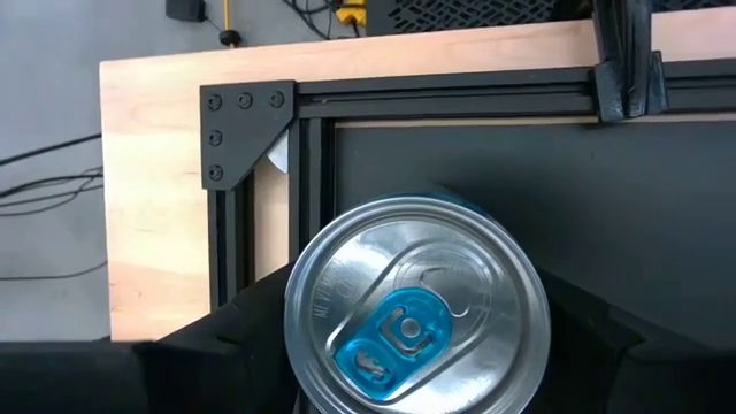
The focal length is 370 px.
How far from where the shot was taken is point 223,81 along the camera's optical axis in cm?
23.2

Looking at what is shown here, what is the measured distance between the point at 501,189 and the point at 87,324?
5.295 ft

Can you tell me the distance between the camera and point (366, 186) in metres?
0.216

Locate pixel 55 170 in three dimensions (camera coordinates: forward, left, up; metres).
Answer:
(1.291, 1.108, 0.140)

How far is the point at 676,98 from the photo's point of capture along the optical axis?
0.511 feet

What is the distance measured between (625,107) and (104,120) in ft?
1.031

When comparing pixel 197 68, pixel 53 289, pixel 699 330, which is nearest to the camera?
pixel 699 330

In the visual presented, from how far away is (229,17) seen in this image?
1.111 meters

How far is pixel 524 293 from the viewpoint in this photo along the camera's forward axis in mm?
68

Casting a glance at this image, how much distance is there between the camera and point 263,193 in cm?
23.1

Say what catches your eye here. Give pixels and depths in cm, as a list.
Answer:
- black corner rail (248, 127): 20.5 cm
- blue pull-tab (416, 311): 6.8 cm

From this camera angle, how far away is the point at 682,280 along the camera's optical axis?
17.6 cm

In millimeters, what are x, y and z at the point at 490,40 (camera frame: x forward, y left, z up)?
(190, -61, 87)

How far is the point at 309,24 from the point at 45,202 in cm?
114.2

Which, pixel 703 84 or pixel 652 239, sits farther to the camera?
pixel 652 239

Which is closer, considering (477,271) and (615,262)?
(477,271)

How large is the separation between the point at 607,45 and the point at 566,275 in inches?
4.30

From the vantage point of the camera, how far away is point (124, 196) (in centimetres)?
26.1
